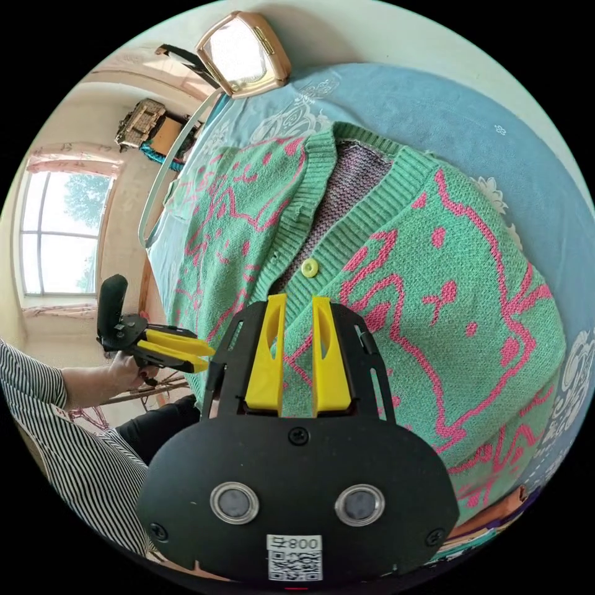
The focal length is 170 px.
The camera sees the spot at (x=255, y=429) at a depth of 4.5 centimetres.
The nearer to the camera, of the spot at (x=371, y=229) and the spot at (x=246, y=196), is the spot at (x=371, y=229).
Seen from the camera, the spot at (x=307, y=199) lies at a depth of 21.4 centimetres.
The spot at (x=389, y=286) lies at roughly 16.8 centimetres from the camera.
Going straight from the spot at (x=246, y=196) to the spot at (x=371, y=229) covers 23.8 centimetres.
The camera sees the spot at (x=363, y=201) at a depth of 17.9 centimetres.
